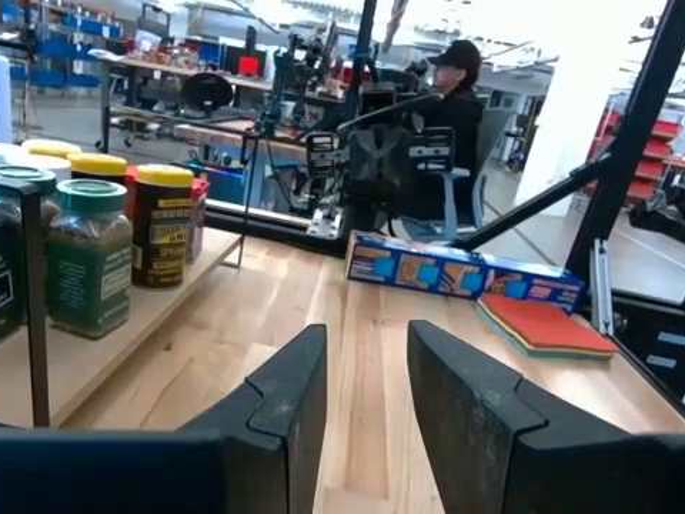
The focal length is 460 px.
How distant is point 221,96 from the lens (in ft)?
9.241

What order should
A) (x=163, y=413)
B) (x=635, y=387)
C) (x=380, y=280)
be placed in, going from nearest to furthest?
1. (x=163, y=413)
2. (x=635, y=387)
3. (x=380, y=280)

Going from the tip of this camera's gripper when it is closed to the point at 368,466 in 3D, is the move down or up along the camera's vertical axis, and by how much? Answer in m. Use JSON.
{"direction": "down", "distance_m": 0.130}

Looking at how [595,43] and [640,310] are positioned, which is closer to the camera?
[640,310]

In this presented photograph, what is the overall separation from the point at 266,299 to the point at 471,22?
3.996 metres

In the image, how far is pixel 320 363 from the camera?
82mm

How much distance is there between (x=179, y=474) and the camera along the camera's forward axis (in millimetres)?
34

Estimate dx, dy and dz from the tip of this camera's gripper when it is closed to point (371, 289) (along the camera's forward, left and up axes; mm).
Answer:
(535, -34, -25)

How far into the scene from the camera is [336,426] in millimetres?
364

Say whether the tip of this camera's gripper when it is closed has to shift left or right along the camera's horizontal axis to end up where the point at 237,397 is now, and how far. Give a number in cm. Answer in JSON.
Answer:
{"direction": "left", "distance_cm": 2.2}

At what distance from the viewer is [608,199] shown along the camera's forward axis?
27.36 inches

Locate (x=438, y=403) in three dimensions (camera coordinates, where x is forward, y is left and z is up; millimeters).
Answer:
(88, -18, -28)

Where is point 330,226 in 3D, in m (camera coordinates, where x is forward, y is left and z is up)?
(0.794, 0.022, 0.052)

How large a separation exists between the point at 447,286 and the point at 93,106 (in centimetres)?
393.2

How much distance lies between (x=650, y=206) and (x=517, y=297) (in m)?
0.374

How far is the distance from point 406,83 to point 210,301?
384 mm

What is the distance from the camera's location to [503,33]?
3840 mm

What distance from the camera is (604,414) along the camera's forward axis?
1.504 ft

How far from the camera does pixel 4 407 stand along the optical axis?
251 mm

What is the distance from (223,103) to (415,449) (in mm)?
2817

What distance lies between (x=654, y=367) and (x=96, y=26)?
168.44 inches

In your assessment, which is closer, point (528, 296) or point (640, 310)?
point (528, 296)

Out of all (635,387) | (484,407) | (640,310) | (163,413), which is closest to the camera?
(484,407)

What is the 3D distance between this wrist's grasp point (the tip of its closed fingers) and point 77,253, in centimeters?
26.9

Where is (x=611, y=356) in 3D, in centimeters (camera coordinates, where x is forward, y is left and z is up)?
(58.7, -33.7, -12.5)

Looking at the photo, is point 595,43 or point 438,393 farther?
point 595,43

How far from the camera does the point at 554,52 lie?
383.9cm
